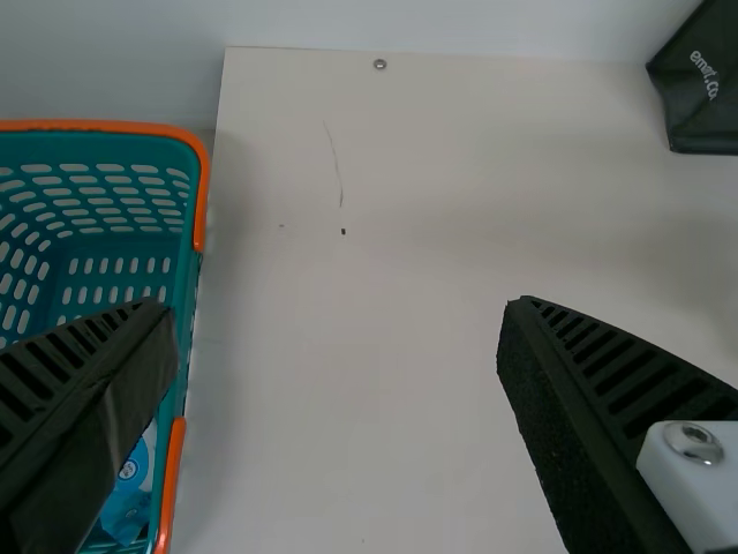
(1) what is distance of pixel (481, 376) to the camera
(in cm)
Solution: about 38.5 cm
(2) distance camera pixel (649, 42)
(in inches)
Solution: about 19.7 in
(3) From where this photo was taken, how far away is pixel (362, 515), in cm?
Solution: about 34.1 cm
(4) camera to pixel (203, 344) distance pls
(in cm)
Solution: about 38.0 cm
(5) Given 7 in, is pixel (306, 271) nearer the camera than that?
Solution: no
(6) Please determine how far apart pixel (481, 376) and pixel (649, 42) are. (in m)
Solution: about 0.427 m
